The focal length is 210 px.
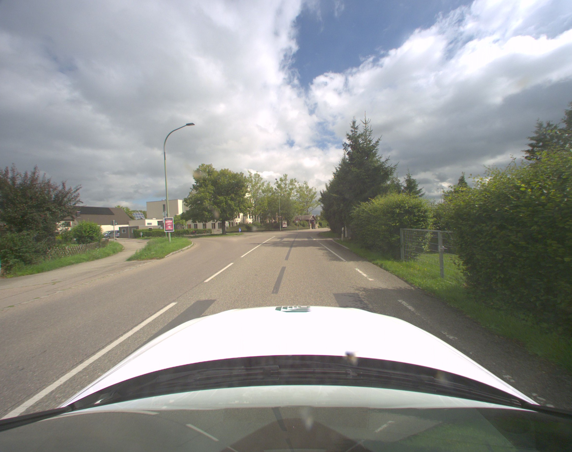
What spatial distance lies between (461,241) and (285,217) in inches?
1734

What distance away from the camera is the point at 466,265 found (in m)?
4.27

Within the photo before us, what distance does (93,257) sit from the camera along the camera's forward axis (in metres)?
13.4

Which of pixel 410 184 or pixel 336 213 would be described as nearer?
pixel 336 213

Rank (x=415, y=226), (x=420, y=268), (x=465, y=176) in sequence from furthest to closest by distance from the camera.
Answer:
1. (x=465, y=176)
2. (x=415, y=226)
3. (x=420, y=268)

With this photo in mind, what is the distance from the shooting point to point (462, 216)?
4.19 metres

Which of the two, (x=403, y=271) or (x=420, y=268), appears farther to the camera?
(x=420, y=268)

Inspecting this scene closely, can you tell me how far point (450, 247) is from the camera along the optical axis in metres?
4.49

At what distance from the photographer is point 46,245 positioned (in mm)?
10598

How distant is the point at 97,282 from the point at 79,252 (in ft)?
35.0

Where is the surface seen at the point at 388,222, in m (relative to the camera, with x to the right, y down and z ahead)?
(3.95, -0.10, 8.57)

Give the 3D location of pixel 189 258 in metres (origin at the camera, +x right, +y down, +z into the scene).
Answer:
(-4.67, 1.57, 9.92)

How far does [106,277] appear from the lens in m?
6.75

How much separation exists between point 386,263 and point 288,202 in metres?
40.5

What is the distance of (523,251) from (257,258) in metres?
8.36

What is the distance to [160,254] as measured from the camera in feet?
36.0

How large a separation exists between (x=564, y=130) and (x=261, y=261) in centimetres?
816

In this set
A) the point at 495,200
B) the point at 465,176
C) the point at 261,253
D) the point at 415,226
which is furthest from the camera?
the point at 465,176

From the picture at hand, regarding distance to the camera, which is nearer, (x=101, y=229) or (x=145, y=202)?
(x=101, y=229)

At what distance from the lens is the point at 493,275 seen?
12.5ft

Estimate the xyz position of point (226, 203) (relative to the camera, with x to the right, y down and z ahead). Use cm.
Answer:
(-922, -311, 3115)

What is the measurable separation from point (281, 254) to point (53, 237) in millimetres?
11851

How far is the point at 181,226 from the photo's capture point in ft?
156
